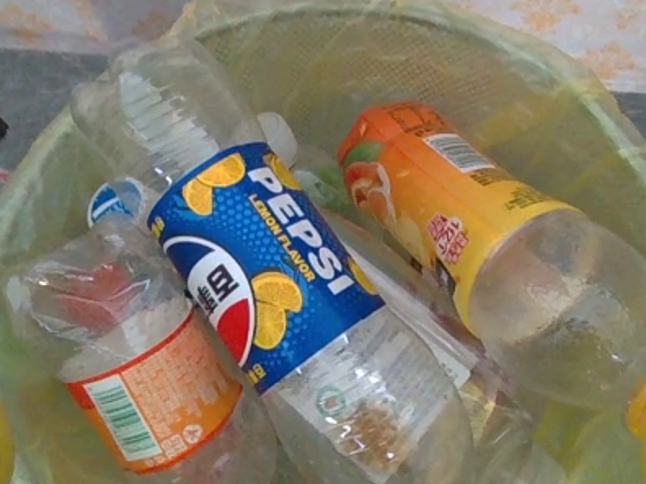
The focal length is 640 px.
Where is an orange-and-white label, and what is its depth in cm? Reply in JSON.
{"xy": [159, 406], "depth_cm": 22.0}
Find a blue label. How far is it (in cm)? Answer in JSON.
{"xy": [263, 266], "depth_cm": 21.5}
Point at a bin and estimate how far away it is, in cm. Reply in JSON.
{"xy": [317, 51], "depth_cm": 30.9}
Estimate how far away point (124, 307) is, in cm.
22.0
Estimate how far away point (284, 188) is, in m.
0.234
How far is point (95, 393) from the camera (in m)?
0.220
